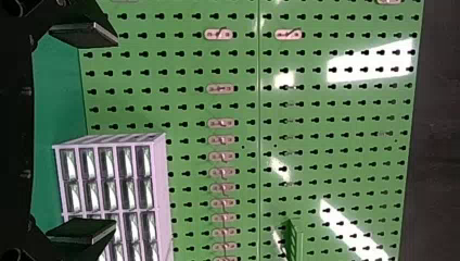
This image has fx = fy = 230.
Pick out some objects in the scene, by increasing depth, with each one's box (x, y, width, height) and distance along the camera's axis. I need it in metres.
- purple drawer cabinet: [53, 134, 121, 127], 0.543 m
- green pegboard: [80, 0, 343, 261], 0.706 m
- green plastic bracket: [284, 220, 22, 41], 0.711 m

